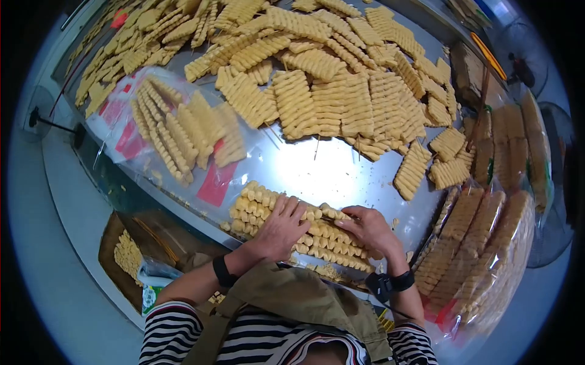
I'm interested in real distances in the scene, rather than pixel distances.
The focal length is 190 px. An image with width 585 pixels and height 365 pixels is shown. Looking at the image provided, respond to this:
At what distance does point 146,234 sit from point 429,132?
1.352m

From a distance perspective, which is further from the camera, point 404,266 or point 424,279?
point 424,279

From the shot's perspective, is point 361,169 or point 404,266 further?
point 361,169

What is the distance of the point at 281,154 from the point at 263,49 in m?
0.276

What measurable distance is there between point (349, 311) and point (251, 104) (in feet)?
1.452

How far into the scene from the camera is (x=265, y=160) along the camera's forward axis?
0.431 meters

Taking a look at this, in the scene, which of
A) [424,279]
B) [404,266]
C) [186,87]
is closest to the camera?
[404,266]

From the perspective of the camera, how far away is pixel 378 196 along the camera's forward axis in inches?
17.64

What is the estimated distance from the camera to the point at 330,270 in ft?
1.373

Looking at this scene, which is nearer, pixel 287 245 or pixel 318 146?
pixel 287 245

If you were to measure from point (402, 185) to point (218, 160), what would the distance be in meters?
0.467

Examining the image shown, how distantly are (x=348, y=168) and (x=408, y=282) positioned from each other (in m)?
0.297

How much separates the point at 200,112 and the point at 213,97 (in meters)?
0.063

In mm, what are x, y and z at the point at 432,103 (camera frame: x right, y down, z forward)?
(430, -244, 421)

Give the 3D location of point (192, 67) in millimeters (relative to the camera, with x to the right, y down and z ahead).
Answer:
(-303, -347, 424)

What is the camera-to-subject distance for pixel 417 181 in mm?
441

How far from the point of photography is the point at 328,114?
407 millimetres

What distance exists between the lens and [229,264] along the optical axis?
0.279 m

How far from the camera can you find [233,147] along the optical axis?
0.405 metres

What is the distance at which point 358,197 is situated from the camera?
0.444 m

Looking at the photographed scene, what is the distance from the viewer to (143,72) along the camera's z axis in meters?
0.417

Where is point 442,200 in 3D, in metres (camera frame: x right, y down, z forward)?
(0.481, 0.058, 0.461)

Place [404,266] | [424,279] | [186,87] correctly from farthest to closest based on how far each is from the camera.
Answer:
[186,87]
[424,279]
[404,266]
